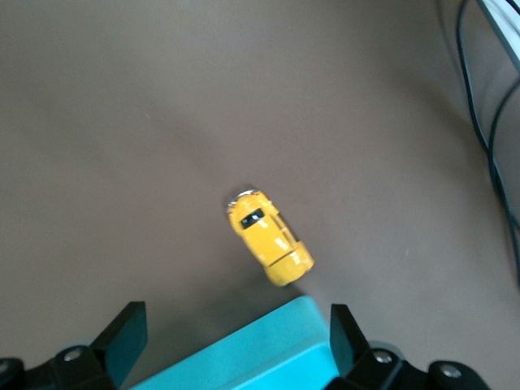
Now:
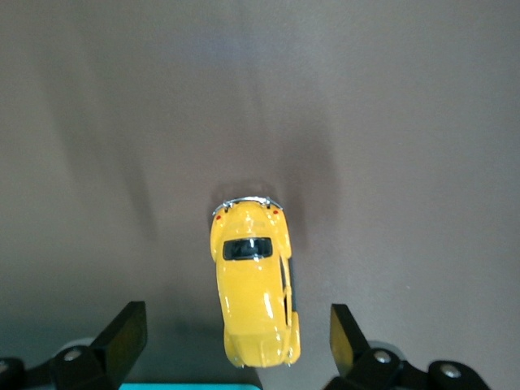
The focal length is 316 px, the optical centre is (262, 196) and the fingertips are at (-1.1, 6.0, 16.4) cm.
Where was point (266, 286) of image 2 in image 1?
[271, 231]
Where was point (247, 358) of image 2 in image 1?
[283, 277]
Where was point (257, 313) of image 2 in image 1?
[277, 251]
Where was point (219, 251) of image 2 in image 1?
[239, 228]
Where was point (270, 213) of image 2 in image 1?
[254, 196]
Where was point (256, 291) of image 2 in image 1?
[268, 236]
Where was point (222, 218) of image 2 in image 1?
[232, 211]
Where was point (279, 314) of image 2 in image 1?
[288, 245]
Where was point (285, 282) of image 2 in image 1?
[281, 226]
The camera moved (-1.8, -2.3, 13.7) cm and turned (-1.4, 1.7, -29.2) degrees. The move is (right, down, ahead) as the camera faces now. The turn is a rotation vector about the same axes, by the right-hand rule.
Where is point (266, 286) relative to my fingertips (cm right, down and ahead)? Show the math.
Match in image 1: (271, 231)
Lens distortion: small
Corrected for the turn = (271, 231) rotated by (1.4, -1.7, 29.2) degrees = (246, 221)
Disparity in y = 221 - 286 = -65 px
Pixels from centre = 221 - 196 = 25 px
Depth = (focal length × move down - pixels from centre × move ahead) / disparity = (316 × (-2.3) - 25 × 13.7) / (-65) = (-726.8 - 342.5) / (-65) = -1069.3 / (-65) = 16.5 cm
Right of the camera = (x - centre x) × depth / focal length = (266 - 262) × 16.5 / 316 = 0.2 cm
Down from the camera = (y - centre y) × depth / focal length = (286 - 196) × 16.5 / 316 = 4.7 cm
From the fingertips = (right, down, depth) - fingertips = (0.2, 4.7, 16.5) - (-1.1, 6.0, 16.4) = (1.3, -1.3, 0.1) cm
Would the fingertips close on that exact spot? maybe
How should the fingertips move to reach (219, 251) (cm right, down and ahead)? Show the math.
Match in image 1: (239, 228)
Lens distortion: small
Corrected for the turn = (239, 228) rotated by (1.4, -1.7, 29.2) degrees = (219, 203)
Disparity in y = 203 - 251 = -48 px
Pixels from centre = 203 - 196 = 7 px
Depth = (focal length × move down - pixels from centre × move ahead) / disparity = (316 × (-2.3) - 7 × 13.7) / (-48) = (-726.8 - 95.9) / (-48) = -822.7 / (-48) = 17.1 cm
Right of the camera = (x - centre x) × depth / focal length = (219 - 262) × 17.1 / 316 = -2.3 cm
Down from the camera = (y - centre y) × depth / focal length = (251 - 196) × 17.1 / 316 = 3.0 cm
From the fingertips = (right, down, depth) - fingertips = (-2.3, 3.0, 17.1) - (-1.1, 6.0, 16.4) = (-1.2, -3.0, 0.7) cm
Would the fingertips close on that exact spot? no
